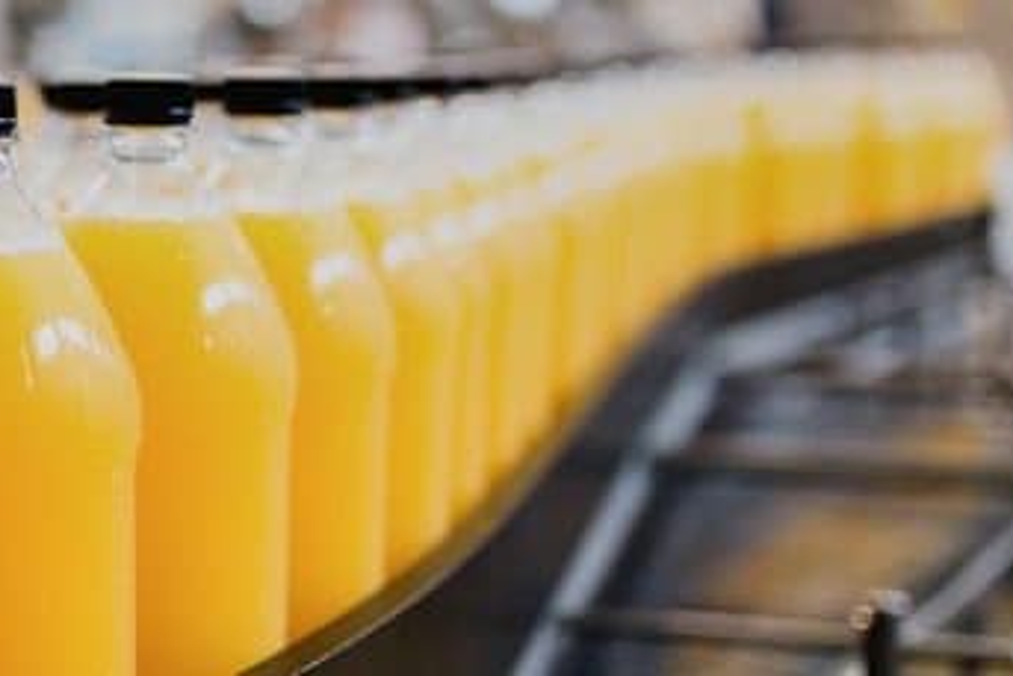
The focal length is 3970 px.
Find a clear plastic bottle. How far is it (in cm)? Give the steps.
Pixel: (323, 343)
Opposite edges: (276, 72), (352, 603)
Apparent size = √((352 - 276)² + (603 - 72)²) = 536 px
True size ≈ 21.4 cm
Distance from the camera = focal length × true size / apparent size = 3970 × 21.4 / 536 = 158.5 cm
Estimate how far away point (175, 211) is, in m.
1.452
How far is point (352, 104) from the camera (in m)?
1.732
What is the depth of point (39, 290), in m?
1.334
